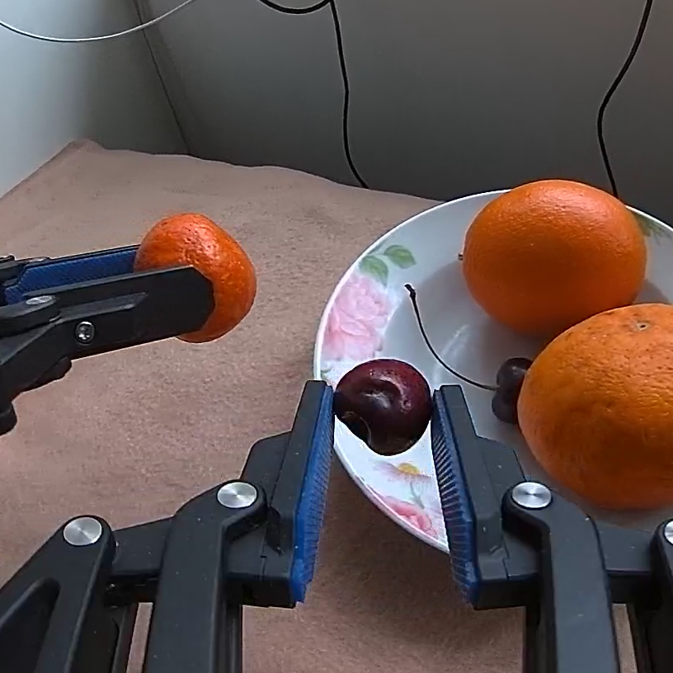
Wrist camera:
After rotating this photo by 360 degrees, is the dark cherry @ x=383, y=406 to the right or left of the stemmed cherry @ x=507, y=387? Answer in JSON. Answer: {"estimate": "left"}
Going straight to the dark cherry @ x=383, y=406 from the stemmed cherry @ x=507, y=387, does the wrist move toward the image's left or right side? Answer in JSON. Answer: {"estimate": "left"}
